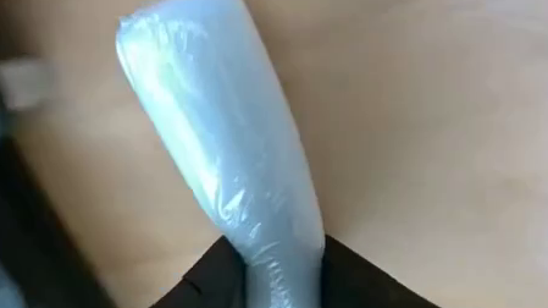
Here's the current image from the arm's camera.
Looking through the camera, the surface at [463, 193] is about 4 inches away.
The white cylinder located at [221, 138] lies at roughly 3 inches from the camera.
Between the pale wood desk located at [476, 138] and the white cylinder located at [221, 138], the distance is 2 inches.
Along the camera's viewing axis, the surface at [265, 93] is 3 inches out.
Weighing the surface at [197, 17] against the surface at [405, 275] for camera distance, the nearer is the surface at [197, 17].
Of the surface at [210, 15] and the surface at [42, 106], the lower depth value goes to the surface at [210, 15].
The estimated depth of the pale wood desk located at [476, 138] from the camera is 4 inches.
